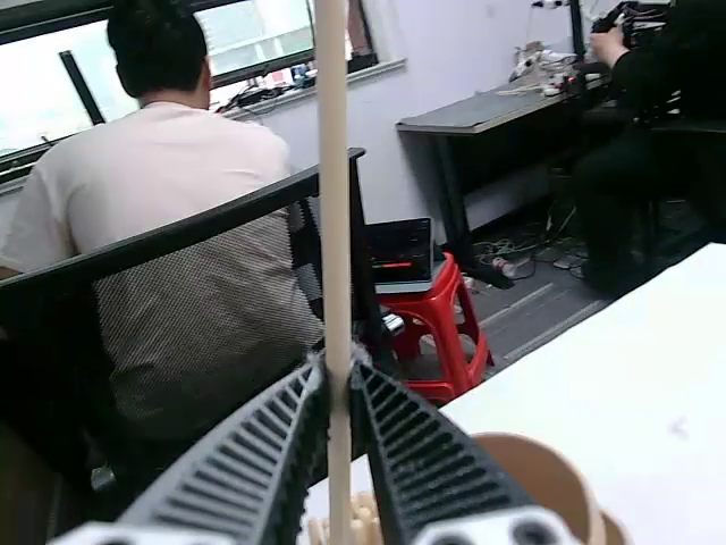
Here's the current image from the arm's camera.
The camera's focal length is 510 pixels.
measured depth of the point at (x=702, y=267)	21.7 inches
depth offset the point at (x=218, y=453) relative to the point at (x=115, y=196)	-24.7 inches
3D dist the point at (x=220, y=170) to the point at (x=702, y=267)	24.5 inches
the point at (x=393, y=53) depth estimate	75.4 inches
